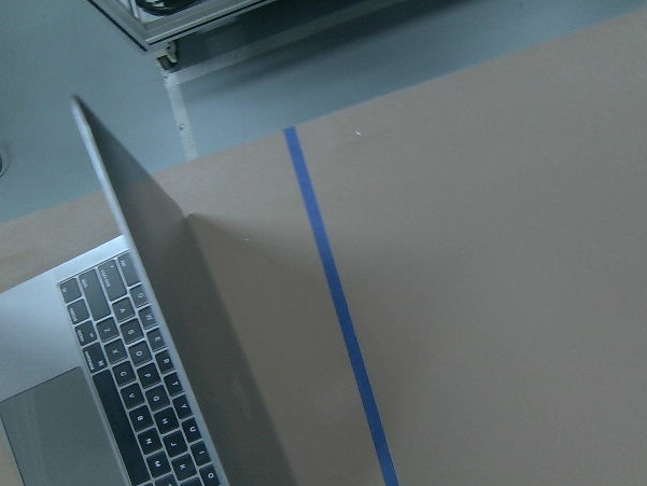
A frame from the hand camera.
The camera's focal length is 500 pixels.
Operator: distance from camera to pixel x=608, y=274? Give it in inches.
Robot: 14.4 inches
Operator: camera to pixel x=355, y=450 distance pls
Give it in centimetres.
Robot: 38.4 centimetres
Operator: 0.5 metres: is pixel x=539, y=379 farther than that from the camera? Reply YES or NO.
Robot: NO
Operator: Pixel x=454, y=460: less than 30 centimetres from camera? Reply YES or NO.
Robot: NO
